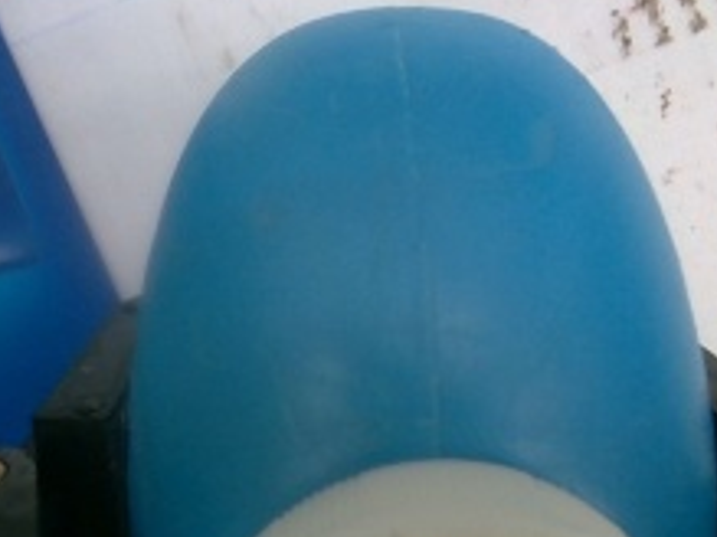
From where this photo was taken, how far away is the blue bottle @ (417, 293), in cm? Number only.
7.0

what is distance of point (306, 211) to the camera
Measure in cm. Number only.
7.4

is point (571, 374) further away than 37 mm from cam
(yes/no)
yes

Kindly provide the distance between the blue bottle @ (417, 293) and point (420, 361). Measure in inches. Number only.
0.3

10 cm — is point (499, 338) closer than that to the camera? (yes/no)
yes

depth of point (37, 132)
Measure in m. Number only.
0.231

